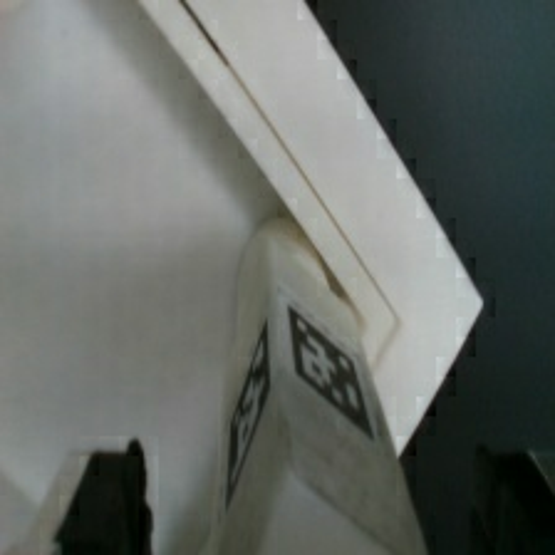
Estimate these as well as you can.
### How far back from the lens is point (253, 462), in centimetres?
Around 7.7cm.

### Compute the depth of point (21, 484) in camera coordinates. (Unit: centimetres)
Around 15.8cm.

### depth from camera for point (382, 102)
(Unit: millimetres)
Around 143mm.

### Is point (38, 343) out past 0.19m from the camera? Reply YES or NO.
NO.

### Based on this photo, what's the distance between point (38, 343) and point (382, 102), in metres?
Around 0.138m.

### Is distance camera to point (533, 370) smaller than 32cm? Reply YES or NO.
YES.

